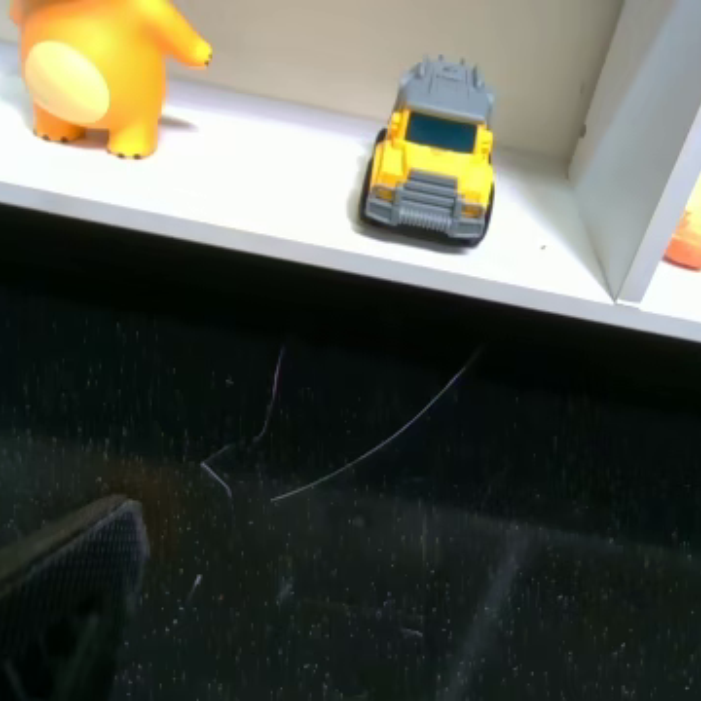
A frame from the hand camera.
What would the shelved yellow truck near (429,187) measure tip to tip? 8.4 cm end to end.
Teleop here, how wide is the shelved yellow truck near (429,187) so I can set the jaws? Just about 5.3 cm.
